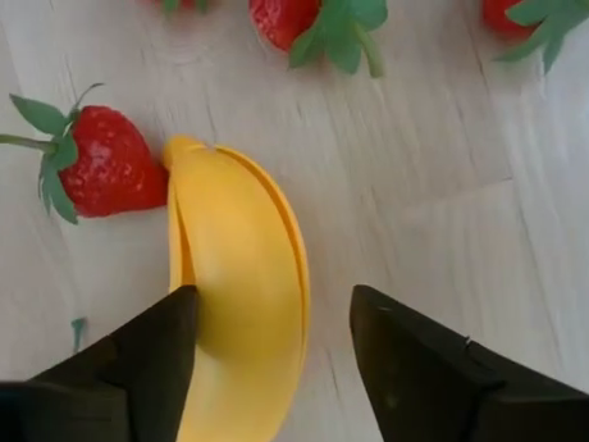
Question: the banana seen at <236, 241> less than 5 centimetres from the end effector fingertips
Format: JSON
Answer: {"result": true}

